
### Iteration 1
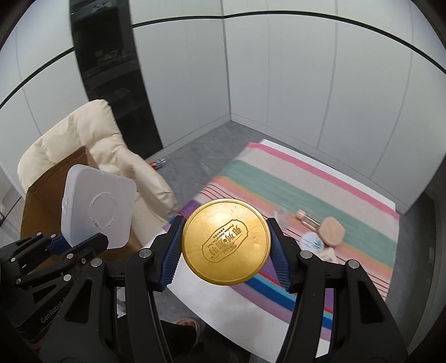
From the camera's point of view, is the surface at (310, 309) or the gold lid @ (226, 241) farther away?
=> gold lid @ (226, 241)

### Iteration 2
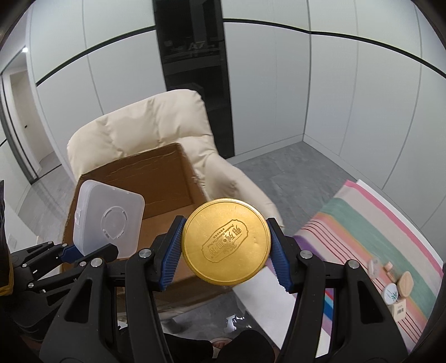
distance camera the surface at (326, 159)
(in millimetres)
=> 1303
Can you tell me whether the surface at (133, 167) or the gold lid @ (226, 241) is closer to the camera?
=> gold lid @ (226, 241)
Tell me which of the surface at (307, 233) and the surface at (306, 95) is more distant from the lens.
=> surface at (306, 95)
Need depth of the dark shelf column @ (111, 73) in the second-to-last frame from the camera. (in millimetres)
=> 721

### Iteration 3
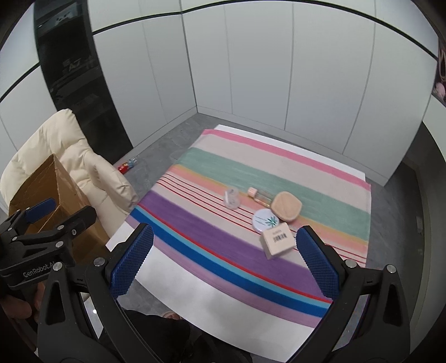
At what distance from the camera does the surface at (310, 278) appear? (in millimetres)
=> 261
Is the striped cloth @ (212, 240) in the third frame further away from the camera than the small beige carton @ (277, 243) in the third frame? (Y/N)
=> Y.

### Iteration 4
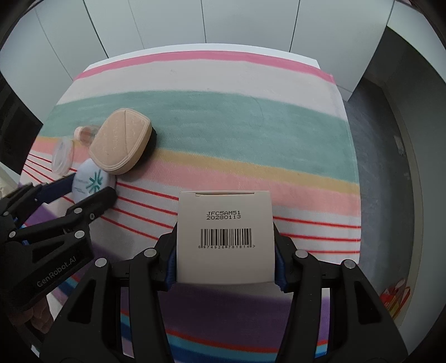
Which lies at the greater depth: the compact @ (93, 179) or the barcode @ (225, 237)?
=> compact
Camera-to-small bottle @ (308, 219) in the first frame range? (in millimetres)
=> 369
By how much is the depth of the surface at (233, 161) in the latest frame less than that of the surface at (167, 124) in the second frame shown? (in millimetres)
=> 382
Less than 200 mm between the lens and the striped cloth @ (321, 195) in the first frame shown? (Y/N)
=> N.
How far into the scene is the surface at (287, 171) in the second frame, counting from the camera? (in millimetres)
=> 1239
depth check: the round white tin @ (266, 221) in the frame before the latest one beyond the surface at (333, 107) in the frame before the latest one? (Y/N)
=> N.
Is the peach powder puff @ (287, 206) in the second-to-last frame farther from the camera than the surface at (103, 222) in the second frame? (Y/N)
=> Y.
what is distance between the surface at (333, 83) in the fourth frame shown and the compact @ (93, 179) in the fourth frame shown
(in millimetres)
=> 336
